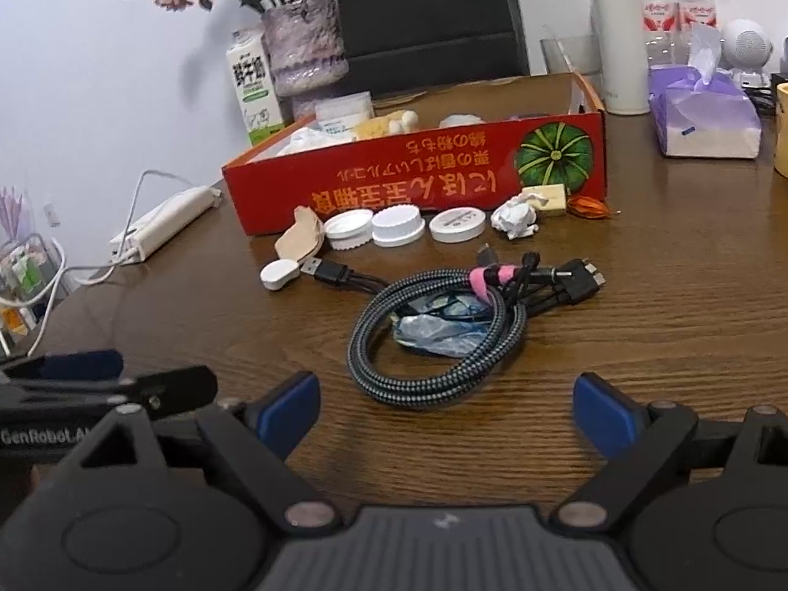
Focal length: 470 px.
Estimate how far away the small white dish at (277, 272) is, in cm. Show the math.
True size: about 2.9 cm
Edges: (262, 284), (296, 261)
Apparent size = sqrt((296 - 262)^2 + (284 - 261)^2) = 41 px
Depth = focal length * true size / apparent size = 470 * 2.9 / 41 = 33.2 cm
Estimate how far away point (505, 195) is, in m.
0.350
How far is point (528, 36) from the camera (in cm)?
65.5
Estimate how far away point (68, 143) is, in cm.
100.3
